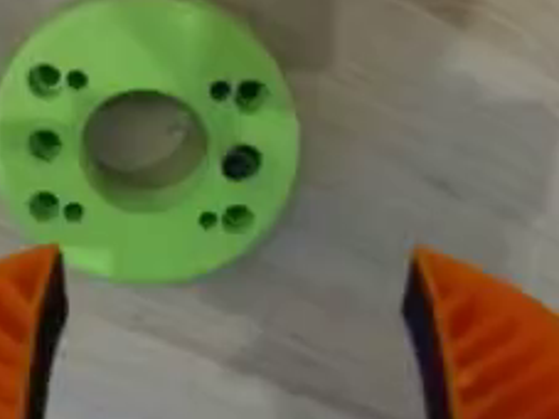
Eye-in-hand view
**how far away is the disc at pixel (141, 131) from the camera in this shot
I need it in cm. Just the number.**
27.1

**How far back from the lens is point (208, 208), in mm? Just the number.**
267

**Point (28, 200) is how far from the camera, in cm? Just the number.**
26.1

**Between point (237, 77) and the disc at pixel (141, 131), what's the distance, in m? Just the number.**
0.037

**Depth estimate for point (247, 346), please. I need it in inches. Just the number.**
12.3

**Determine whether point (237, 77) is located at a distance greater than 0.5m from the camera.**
No

